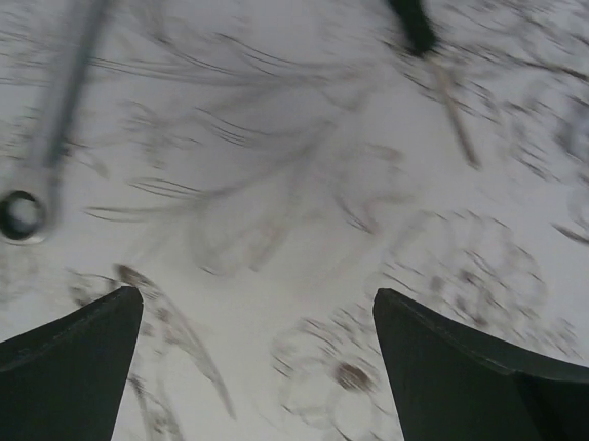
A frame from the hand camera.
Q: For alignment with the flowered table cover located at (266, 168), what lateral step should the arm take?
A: 9 mm to the right, roughly.
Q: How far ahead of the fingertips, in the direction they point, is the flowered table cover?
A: The flowered table cover: 100 mm.
